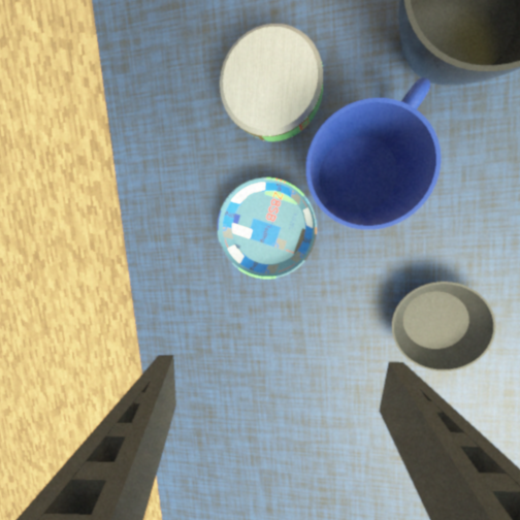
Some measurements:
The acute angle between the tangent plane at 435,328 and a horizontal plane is 0 degrees.
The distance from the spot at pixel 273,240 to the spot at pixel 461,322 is 182 mm.
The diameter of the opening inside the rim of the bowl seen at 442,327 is 77 mm.
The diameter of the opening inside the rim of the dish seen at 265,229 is 89 mm.
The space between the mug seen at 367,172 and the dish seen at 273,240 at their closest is 9 mm.
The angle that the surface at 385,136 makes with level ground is 82 degrees.
